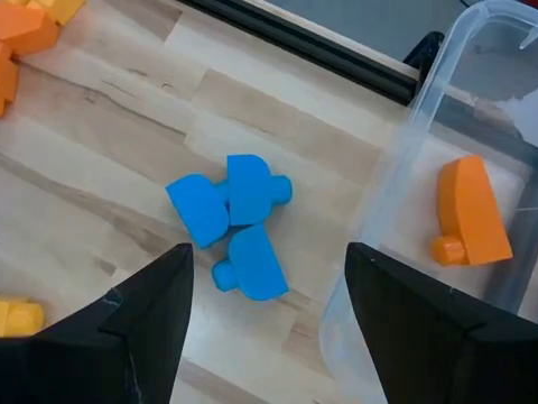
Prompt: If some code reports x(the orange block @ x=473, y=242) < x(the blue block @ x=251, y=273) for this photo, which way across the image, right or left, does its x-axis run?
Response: left

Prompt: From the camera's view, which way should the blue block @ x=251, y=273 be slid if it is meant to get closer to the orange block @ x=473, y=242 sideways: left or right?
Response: right

